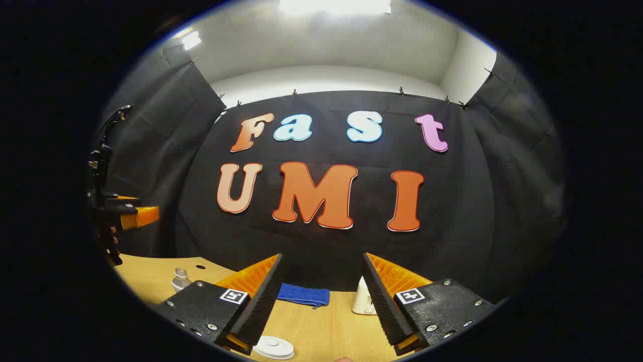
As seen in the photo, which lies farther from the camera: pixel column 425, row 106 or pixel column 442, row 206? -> Pixel column 425, row 106 is the more distant one.
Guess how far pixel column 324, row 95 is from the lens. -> It's 77.6 cm away.
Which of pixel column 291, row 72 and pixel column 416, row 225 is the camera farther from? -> Pixel column 291, row 72, I'd say.
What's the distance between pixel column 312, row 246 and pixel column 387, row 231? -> Straight line: 30.1 cm.
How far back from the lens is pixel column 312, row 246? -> It's 63.5 cm away.
